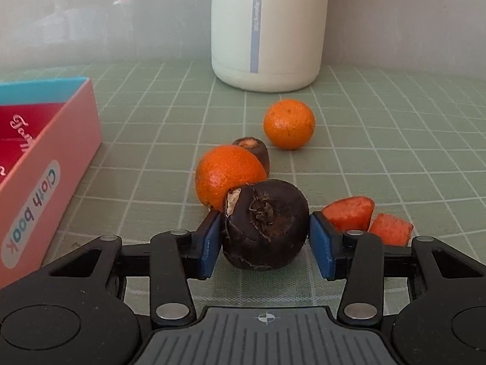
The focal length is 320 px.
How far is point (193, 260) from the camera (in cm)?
9.4
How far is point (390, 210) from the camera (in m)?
0.20
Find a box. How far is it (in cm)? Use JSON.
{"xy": [8, 152], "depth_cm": 22.3}
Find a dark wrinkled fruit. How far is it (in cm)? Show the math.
Pixel: (265, 227)
Opposite edges: (265, 270), (266, 180)
Apparent span = √((266 - 265)² + (270 - 180)²) = 90 px
True span ≈ 3.7 cm
Depth = focal length · true span / apparent span = 320 · 3.7 / 90 = 13.2 cm
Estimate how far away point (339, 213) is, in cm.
16.7
